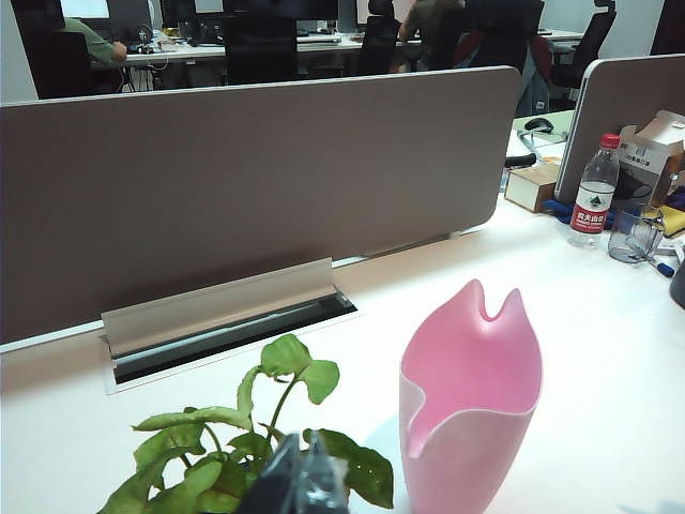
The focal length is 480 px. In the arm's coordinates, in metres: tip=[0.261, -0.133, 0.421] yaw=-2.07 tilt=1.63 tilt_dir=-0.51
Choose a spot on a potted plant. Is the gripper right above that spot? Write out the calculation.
Potted plant: at (229, 470)
Spot straight below the gripper: below the image
Gap right in the image ~ -0.069 m
Gap up in the image ~ 0.148 m
Image right, in the arm's axes = (cos(yaw), sin(yaw)) = (cos(-2.07), sin(-2.07)) = (-0.479, -0.878)
Image up, in the arm's axes = (-sin(yaw), cos(yaw)) = (0.878, -0.479)
Move = gap right * image right + gap up * image up = -0.069 * (-0.479, -0.878) + 0.148 * (0.878, -0.479) = (0.163, -0.010) m
Goal = tip + move = (0.261, -0.133) + (0.163, -0.010) = (0.424, -0.143) m
Length of the move = sqrt(0.163**2 + (-0.010)**2) = 0.163 m
Lined up (within 0.02 m)? 0.163 >= 0.02, so no
